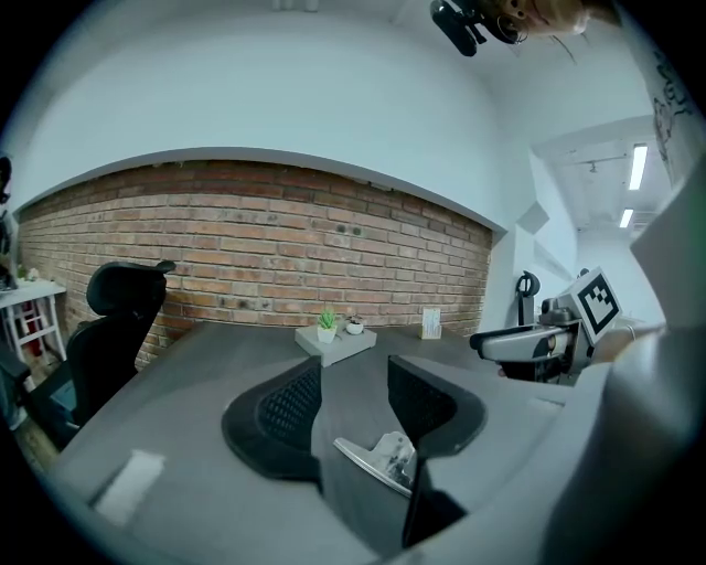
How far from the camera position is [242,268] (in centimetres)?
58.9

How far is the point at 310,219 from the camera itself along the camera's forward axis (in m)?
0.645

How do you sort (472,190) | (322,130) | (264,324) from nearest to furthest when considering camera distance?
(322,130)
(264,324)
(472,190)

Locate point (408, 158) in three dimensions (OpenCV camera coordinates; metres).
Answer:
(0.232, -0.511, 0.596)

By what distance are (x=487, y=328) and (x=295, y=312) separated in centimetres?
128.5

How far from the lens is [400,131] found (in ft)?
1.871

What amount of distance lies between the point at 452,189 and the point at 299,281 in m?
0.832

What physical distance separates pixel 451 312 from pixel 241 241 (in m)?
1.176

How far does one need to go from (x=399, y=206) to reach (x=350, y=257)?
13.90 inches

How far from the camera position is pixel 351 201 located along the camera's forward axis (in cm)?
68.5

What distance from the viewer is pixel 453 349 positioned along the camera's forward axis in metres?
0.594

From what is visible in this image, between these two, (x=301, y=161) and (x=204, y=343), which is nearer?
(x=204, y=343)

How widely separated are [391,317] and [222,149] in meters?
1.010

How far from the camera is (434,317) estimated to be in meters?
0.709

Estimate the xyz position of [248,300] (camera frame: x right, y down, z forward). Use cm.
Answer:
(-42.3, 8.6, 60.9)

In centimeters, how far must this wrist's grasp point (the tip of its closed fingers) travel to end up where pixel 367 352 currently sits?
48.1

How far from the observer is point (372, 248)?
740mm

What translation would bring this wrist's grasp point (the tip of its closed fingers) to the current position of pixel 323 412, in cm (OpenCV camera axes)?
(-6.8, 21.5, 17.3)

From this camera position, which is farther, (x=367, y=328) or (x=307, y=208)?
(x=367, y=328)

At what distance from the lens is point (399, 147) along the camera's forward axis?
578 mm

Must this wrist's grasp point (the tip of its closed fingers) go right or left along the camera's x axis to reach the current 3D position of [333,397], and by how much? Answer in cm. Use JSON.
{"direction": "left", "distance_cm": 5.2}

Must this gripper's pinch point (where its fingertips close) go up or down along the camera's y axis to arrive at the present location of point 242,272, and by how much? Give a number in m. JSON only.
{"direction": "up", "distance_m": 0.083}

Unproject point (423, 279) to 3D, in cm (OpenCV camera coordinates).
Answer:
(36.8, 0.2, 84.7)

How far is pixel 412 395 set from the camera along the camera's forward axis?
0.230ft

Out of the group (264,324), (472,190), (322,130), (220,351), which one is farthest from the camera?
(472,190)

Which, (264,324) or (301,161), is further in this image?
(264,324)

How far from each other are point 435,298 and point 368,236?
52.1 centimetres
